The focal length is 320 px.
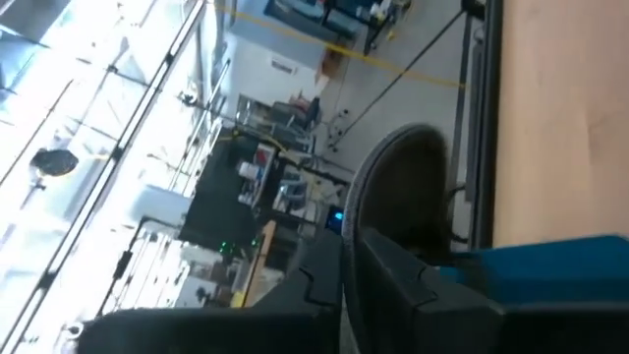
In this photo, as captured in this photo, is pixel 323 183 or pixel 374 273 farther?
pixel 323 183

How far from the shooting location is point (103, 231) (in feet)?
9.274

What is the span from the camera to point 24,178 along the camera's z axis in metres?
2.678

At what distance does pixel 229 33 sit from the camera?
4.651 meters

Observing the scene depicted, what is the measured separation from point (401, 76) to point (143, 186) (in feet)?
9.196

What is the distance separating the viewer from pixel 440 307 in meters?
0.056

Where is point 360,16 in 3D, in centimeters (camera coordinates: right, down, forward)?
(62.2, -236.6, 456.8)

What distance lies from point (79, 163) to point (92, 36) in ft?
4.170

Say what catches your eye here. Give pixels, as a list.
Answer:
- dark hat (403, 192)

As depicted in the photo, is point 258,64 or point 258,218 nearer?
point 258,218

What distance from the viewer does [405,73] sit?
3.259m

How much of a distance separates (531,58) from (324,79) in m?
4.775

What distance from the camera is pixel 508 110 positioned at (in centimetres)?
43.5

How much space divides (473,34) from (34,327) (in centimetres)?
408.0

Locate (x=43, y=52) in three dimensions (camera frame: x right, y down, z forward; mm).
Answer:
(-2427, -1133, 2797)

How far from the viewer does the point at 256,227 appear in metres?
2.733

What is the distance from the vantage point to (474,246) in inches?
15.49

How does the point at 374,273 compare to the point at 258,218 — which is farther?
the point at 258,218
